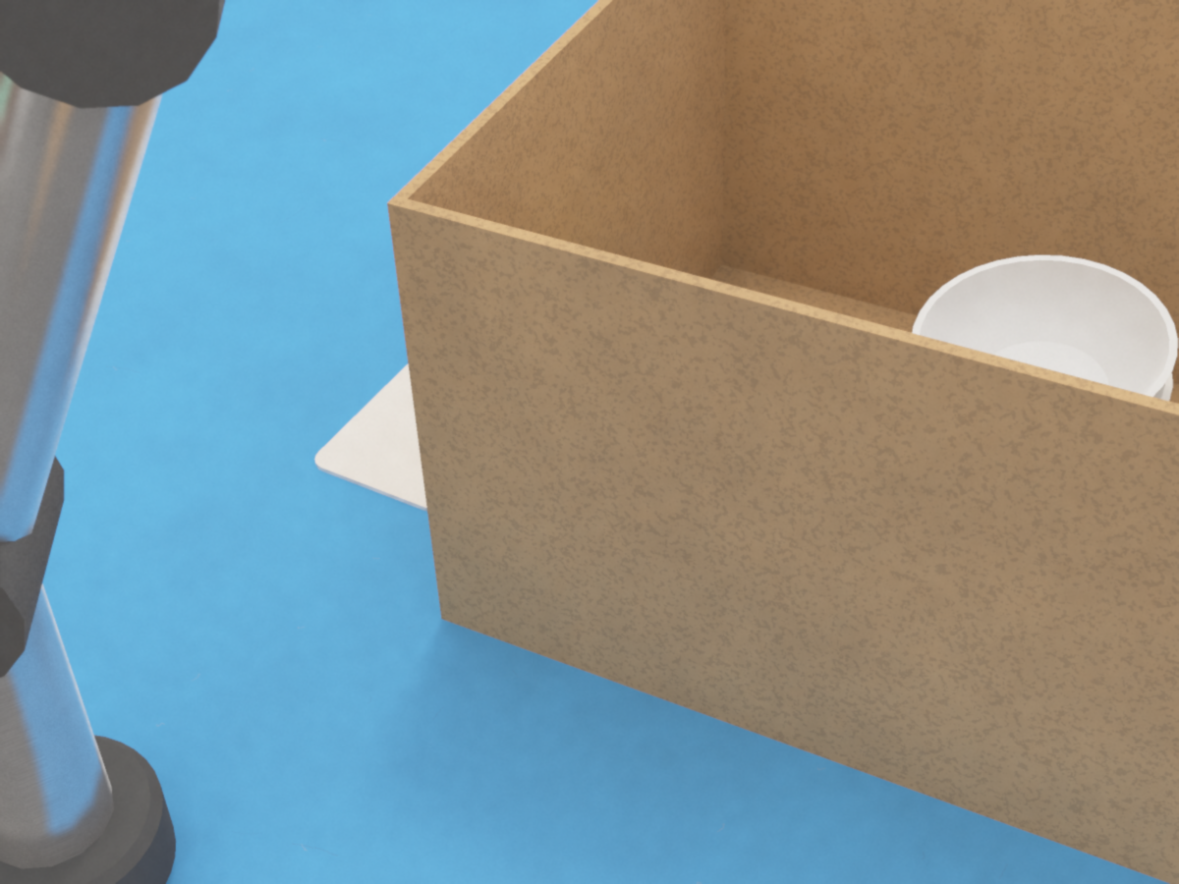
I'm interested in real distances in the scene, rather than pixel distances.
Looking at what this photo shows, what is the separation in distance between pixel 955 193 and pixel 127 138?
51.8cm

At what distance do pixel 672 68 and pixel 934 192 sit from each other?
0.496 ft

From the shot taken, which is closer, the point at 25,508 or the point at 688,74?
the point at 25,508

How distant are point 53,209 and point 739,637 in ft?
1.109

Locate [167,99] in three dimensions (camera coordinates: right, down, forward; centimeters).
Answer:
(-27.2, -22.1, 114.7)

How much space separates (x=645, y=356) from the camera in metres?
0.634

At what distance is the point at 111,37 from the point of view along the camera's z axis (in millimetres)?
427

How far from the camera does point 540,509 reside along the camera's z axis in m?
0.713

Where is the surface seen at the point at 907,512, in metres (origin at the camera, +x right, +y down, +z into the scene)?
(0.111, 0.025, 0.621)

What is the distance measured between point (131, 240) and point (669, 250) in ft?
1.080

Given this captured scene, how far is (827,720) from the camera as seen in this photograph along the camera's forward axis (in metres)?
0.710

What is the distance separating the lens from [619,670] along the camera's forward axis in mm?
754

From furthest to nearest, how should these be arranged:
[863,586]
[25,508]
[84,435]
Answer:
[84,435]
[863,586]
[25,508]

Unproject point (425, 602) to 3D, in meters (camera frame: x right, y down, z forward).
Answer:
(-0.074, 0.072, 0.800)

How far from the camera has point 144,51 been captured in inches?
16.92

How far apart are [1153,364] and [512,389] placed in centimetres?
25.1

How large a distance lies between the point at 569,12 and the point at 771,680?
644mm

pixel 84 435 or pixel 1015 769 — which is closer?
pixel 1015 769

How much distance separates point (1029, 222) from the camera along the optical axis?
0.875 metres

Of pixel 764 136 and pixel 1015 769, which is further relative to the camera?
pixel 764 136

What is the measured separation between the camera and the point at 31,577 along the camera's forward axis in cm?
56.7

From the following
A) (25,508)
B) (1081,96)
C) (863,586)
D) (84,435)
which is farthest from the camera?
(84,435)

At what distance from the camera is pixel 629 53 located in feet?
2.596
